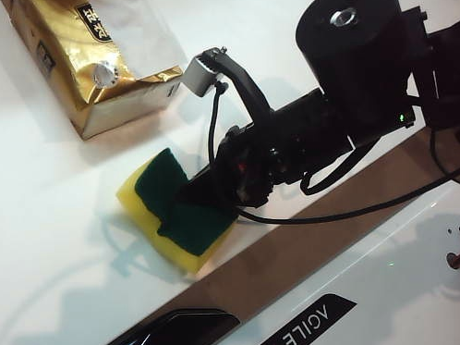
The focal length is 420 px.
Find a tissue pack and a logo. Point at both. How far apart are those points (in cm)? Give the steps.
Tissue pack: pixel (89, 63), depth ≈ 34.8 cm
Logo: pixel (311, 326), depth ≈ 40.6 cm
Offset in the image plane ≈ 30.9 cm
Depth offset = 40.6 - 34.8 = 5.8 cm
Total distance = √(offset in the image plane² + depth offset²) = √(30.9² + 5.8²) = 31.4 cm
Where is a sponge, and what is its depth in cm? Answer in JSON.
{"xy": [182, 215], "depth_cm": 36.7}
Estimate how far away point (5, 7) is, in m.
0.404
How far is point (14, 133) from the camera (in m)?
0.370
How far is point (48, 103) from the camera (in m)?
0.390
